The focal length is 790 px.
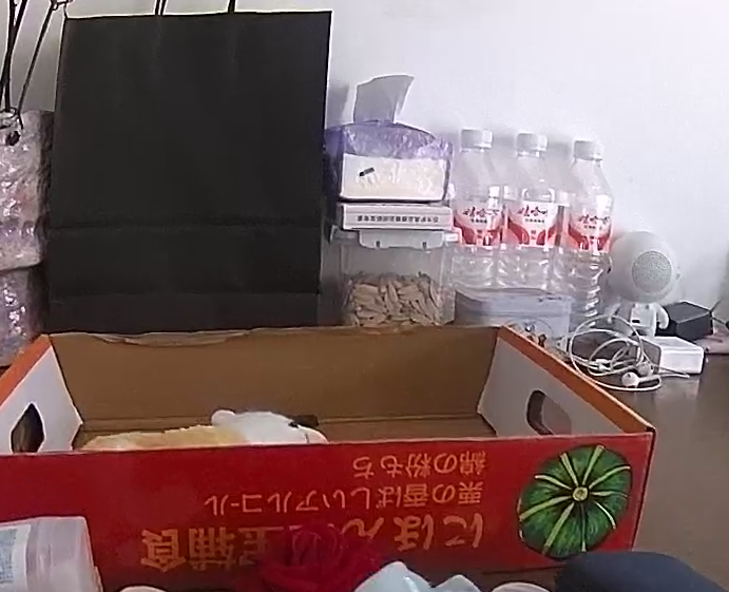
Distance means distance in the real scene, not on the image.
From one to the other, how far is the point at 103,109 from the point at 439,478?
0.51 meters

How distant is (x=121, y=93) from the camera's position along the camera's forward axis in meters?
0.69

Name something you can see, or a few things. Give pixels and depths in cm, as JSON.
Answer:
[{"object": "black paper bag", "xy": [191, 173], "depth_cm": 70.3}, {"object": "red cardboard box", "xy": [296, 490], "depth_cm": 32.4}]

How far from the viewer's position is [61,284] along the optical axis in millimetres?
702

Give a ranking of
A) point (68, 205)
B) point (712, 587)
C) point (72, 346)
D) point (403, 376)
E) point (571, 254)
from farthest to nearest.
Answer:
point (571, 254) > point (68, 205) > point (403, 376) > point (72, 346) > point (712, 587)

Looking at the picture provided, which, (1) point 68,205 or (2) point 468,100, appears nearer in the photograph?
(1) point 68,205

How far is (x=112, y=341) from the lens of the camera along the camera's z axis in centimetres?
52.2

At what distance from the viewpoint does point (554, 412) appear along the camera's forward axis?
1.507 feet

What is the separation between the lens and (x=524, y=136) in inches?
32.48

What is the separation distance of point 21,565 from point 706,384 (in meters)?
0.65

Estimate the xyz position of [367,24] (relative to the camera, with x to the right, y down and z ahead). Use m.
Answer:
(-0.002, -0.290, 0.806)

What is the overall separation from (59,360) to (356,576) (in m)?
0.32

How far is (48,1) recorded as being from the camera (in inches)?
29.32

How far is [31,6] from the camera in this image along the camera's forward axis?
740 millimetres

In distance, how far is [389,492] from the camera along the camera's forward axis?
0.33m

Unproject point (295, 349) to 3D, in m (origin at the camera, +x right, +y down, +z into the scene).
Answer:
(-0.047, 0.036, 0.546)

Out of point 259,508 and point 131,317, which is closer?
point 259,508

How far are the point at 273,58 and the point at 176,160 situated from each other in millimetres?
125
